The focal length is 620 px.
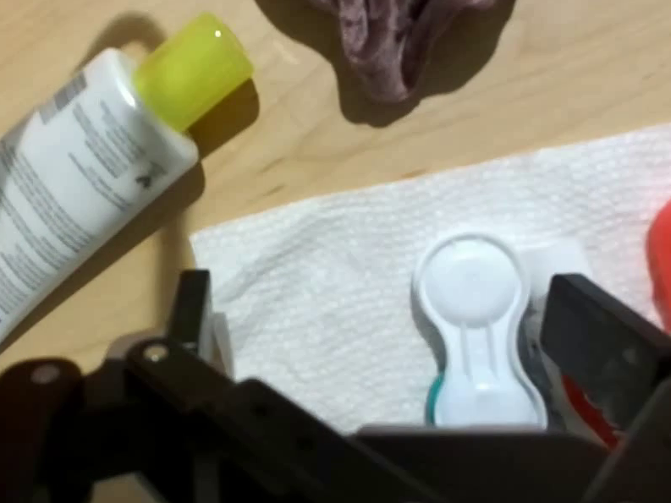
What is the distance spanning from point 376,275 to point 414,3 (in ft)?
0.251

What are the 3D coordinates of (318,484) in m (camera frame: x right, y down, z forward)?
(-0.002, 0.029, 0.078)

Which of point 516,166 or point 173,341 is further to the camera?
point 516,166

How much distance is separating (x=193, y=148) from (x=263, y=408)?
0.100m

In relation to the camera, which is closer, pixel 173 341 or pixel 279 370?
pixel 173 341

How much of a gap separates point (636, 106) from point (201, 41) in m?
0.123

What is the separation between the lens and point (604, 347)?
0.466 feet

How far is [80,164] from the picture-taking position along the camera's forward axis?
163 millimetres

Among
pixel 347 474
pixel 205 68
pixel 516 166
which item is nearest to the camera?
pixel 347 474

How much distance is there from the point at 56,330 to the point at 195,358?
3.97 inches

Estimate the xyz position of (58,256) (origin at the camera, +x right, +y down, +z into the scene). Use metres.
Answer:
(-0.080, 0.002, 0.173)

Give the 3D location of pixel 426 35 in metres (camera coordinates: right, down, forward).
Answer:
(0.023, -0.056, 0.162)

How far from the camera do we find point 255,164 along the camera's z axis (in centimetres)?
18.6

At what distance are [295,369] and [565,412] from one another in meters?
0.078

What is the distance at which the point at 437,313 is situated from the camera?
18.3cm

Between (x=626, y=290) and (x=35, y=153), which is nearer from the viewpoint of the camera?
(x=35, y=153)

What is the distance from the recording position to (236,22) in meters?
0.183

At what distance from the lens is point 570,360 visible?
156mm

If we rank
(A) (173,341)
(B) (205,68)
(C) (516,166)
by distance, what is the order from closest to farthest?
(A) (173,341)
(B) (205,68)
(C) (516,166)

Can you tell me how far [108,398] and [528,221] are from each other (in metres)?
0.129

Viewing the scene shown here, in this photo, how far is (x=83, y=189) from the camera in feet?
0.540

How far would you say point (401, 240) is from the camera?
0.613 feet

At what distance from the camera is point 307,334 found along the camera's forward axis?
0.189 metres
